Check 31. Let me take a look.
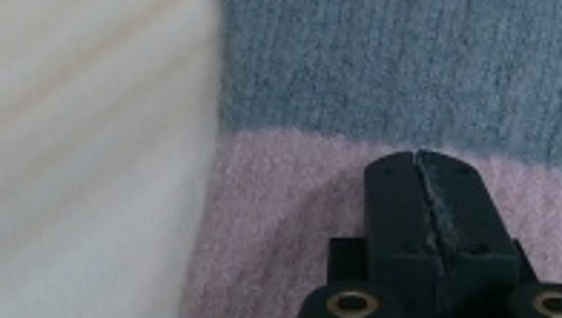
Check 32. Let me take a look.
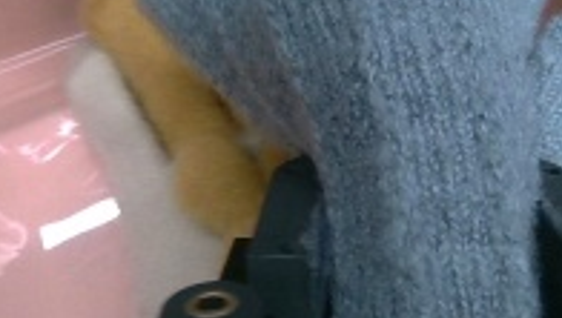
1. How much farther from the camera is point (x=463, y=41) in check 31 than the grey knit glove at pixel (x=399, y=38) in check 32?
4.0 centimeters
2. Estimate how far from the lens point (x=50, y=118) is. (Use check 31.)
13.7 centimeters
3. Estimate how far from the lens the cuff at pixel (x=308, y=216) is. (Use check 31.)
10.7 centimeters
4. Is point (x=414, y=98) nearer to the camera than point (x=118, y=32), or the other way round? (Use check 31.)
point (x=414, y=98)
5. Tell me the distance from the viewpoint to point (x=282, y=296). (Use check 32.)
7.8 centimeters
